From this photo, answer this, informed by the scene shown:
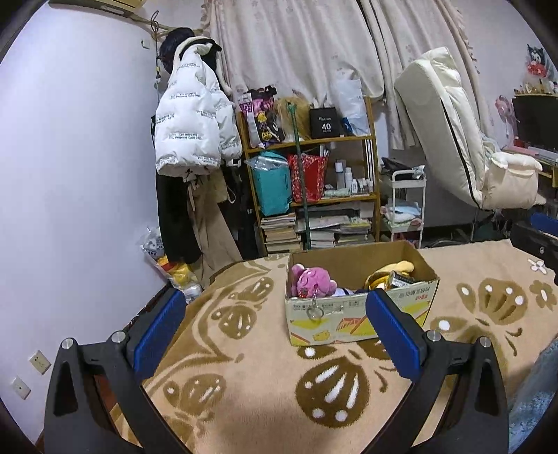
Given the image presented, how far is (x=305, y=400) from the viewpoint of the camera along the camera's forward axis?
0.752 ft

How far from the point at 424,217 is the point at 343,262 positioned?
4.337 feet

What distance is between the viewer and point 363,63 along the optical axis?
0.921m

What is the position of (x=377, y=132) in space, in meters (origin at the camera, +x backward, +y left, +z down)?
(-1.180, -0.653, -0.612)

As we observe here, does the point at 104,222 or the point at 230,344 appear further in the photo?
the point at 104,222

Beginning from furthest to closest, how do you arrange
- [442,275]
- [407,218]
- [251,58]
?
[251,58] → [407,218] → [442,275]

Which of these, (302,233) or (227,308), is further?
(302,233)

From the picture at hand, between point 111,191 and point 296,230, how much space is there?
40.33 inches

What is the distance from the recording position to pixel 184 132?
0.724 m

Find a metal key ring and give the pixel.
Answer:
(313, 308)

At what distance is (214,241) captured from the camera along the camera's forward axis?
3.771ft

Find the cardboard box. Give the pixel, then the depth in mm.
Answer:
[359,318], 284 mm

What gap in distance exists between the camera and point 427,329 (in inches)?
11.16

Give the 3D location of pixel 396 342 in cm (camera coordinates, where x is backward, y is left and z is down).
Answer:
(-7.0, -5.0, 4.7)

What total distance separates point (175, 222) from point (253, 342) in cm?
79.5

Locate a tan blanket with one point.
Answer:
(244, 383)

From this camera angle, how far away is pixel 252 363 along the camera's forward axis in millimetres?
307

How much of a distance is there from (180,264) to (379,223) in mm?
1121

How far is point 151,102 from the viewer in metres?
1.043

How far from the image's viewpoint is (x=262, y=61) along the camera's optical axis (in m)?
1.038
